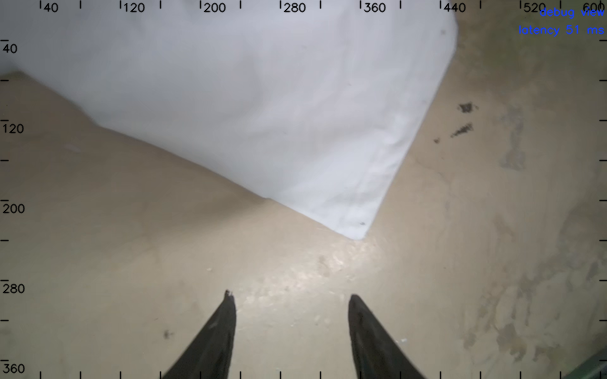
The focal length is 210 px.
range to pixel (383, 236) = 17.9 cm
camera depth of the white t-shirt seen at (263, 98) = 15.2 cm
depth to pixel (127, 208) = 14.5 cm
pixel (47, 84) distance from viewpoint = 13.1 cm
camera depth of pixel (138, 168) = 14.4 cm
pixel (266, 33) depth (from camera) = 14.9 cm
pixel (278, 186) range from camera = 16.0 cm
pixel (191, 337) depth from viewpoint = 16.0 cm
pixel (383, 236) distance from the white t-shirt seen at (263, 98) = 14.2 cm
